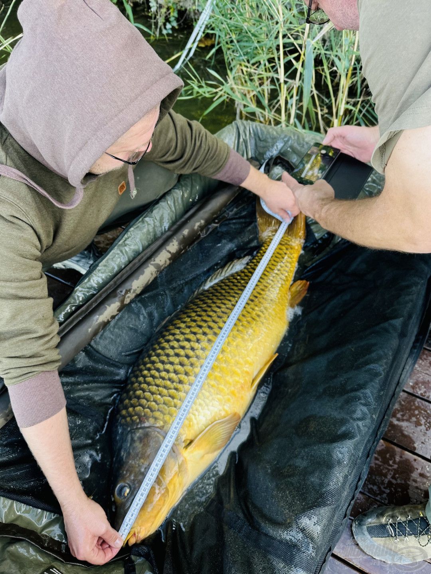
| range to the sleeve cuff seen at 36,398 | 1.08 m |
| the measuring tape camera distance | 1.33 m |
| spatial distance the point at 229,307 to the smartphone seen at 315,164 | 0.43 m |
| the black phone case depth value | 1.59 m |
| Euclidean the black phone case seen at 347,176–the point at 327,492 | 0.74 m |
| the smartphone range from camera | 1.60 m |
